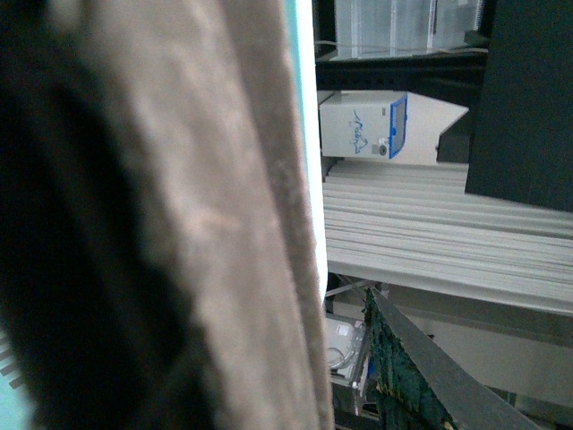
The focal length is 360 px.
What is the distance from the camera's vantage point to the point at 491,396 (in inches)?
2.51

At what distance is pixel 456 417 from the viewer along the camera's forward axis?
0.060m

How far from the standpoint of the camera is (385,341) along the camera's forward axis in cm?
8.3

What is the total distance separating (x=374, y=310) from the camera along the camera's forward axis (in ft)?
0.296

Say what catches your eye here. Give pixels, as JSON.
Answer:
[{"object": "brown handle", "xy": [205, 223]}]

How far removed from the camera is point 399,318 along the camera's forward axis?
84mm

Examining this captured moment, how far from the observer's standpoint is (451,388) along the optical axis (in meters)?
0.065

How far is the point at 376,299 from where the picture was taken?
0.300 feet

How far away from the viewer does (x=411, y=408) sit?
72 mm
